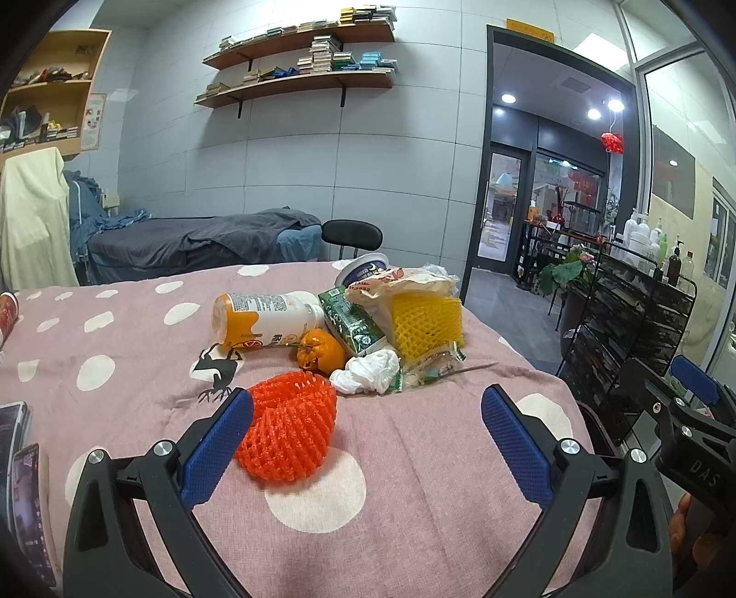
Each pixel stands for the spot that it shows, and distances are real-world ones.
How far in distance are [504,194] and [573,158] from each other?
59.10 inches

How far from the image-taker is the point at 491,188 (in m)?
3.903

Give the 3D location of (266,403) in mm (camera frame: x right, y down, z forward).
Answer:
(-75, 68, 188)

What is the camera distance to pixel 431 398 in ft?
0.833

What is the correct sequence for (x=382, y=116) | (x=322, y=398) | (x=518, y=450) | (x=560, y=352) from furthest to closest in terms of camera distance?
1. (x=560, y=352)
2. (x=382, y=116)
3. (x=322, y=398)
4. (x=518, y=450)

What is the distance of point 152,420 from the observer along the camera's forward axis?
0.594 feet

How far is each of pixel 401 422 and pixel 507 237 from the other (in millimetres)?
4676

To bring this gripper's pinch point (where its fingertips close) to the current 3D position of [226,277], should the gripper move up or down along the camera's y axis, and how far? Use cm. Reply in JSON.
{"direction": "up", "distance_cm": 9.8}

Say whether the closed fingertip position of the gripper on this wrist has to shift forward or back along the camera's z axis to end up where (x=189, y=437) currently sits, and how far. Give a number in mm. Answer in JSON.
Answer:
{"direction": "back", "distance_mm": 61}

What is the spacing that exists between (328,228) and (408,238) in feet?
1.349

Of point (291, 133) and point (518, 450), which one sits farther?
point (291, 133)

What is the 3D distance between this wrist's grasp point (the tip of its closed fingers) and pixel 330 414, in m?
0.066

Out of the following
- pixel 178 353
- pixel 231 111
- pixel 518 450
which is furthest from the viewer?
pixel 231 111

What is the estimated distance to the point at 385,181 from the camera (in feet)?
4.366

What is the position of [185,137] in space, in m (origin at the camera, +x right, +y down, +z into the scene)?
(-1.336, -1.245, 1.438)

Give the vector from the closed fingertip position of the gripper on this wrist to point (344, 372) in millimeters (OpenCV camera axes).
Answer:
(-25, 29, 149)

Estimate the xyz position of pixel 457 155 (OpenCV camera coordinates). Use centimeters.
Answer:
(43.5, -75.4, 119.7)

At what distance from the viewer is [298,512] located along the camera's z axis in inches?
5.37

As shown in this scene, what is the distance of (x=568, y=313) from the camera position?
1830 millimetres

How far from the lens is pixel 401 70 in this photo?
1068 millimetres

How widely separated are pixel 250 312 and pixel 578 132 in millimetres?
5379

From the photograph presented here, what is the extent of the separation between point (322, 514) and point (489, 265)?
4721mm

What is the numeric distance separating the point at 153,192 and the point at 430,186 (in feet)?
7.016

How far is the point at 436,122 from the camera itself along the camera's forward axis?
1154 mm

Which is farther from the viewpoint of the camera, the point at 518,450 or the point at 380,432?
the point at 380,432

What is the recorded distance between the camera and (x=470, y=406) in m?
0.230

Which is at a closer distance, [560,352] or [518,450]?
[518,450]
